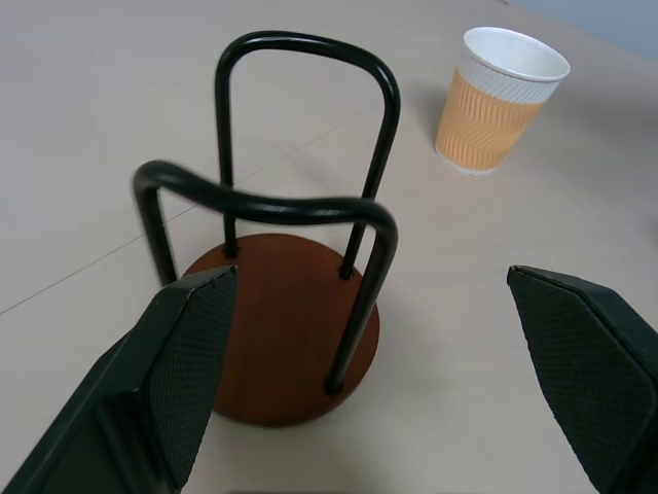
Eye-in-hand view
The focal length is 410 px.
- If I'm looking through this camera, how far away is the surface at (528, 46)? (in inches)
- 11.2 inches
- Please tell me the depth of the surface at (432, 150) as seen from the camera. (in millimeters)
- 329 millimeters
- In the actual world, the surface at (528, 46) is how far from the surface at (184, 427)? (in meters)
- 0.322 meters
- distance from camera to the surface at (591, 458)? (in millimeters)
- 71 millimeters
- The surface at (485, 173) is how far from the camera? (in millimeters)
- 320 millimeters
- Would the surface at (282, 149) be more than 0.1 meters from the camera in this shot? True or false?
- true
